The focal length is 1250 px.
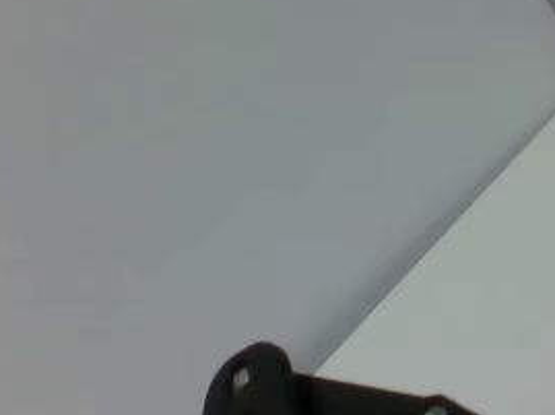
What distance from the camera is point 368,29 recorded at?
64.3cm

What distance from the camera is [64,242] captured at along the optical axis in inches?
23.99

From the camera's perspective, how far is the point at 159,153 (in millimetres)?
616

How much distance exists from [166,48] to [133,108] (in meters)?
0.032

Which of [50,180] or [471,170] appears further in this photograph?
[471,170]

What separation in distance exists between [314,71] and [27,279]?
17.1 centimetres

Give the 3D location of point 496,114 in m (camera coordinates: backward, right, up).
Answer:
(-0.687, 0.121, 0.051)

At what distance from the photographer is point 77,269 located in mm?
616

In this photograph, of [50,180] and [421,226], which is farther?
[421,226]

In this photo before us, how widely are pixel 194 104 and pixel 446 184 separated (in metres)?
0.155

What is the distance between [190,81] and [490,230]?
0.567 ft

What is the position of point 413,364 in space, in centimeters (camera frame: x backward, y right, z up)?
(-61.2, 6.6, -7.6)

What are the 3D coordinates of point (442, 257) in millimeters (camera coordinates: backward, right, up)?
(-658, 87, -27)

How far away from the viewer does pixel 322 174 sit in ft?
2.145

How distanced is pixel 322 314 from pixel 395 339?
54mm

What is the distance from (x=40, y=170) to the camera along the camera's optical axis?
1.951ft

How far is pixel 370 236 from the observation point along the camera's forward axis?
0.675m

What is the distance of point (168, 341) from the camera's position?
0.645 metres

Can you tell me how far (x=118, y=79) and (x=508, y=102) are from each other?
22.2 centimetres

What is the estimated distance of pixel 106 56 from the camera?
23.33 inches
